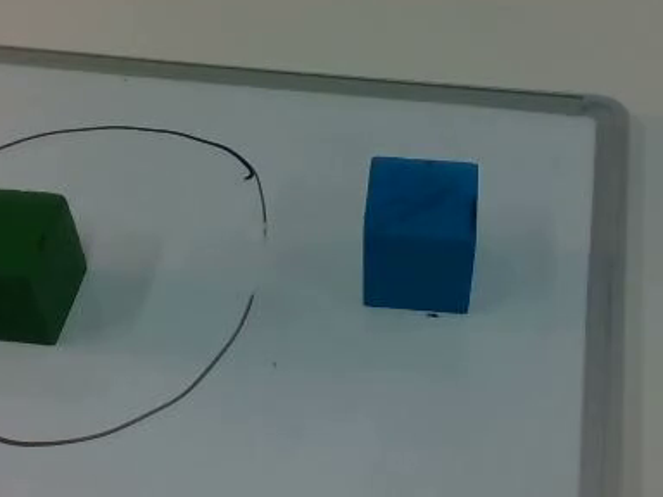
Q1. How far should the jaws open to grab the blue cube near column 422, row 202 (m)? Round it. Format: JSON
A1. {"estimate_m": 0.05}

Q2. Along its longest axis, how long is the blue cube near column 422, row 202 (m)? Round it. Format: JSON
A2. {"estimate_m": 0.07}

